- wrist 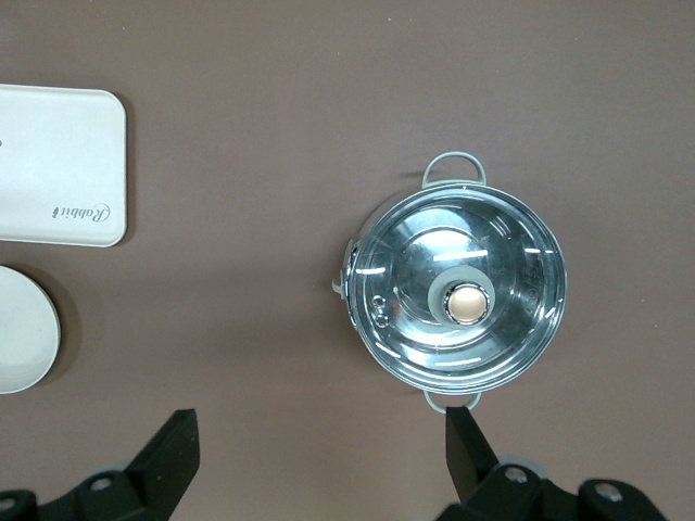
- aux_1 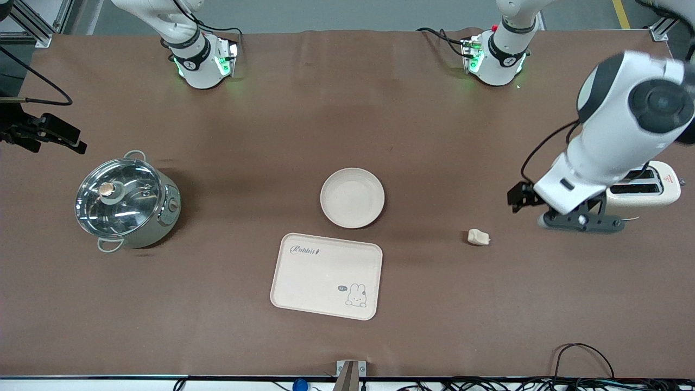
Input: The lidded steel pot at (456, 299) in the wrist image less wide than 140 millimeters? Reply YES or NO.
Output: NO
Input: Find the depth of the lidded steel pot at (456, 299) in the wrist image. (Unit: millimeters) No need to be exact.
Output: 423 millimeters
